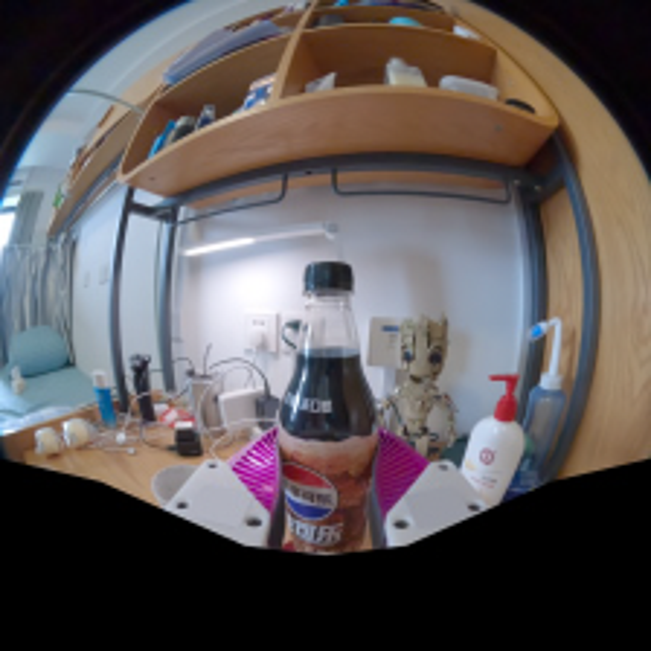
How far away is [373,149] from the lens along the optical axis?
330 mm

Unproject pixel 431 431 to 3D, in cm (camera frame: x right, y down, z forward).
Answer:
(20.8, 21.4, 44.3)

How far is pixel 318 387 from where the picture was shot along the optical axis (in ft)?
0.340

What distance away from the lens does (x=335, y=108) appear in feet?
0.759

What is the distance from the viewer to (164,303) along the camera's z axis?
1.911ft

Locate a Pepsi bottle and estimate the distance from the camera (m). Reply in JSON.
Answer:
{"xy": [326, 408], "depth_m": 0.101}

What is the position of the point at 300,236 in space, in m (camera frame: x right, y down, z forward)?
(-0.055, -0.183, 0.509)

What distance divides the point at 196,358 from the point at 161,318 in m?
0.152

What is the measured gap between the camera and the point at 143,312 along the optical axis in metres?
0.626

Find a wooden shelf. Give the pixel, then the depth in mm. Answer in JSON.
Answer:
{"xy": [321, 132], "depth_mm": 288}

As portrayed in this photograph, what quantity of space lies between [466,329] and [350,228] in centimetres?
30.4

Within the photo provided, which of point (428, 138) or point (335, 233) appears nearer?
point (428, 138)

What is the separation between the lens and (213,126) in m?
0.245

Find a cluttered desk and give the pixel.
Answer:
(117, 460)

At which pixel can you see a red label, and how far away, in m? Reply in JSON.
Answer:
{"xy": [486, 457], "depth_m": 0.216}

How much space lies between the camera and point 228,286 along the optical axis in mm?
562

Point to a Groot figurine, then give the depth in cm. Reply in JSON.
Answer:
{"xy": [425, 373], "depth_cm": 30.8}

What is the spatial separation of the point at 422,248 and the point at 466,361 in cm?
23.6

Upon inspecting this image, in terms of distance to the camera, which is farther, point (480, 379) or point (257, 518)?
point (480, 379)

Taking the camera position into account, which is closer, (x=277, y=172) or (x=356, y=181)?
(x=277, y=172)

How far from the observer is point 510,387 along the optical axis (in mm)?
215

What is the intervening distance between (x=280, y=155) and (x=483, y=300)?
45.6 centimetres
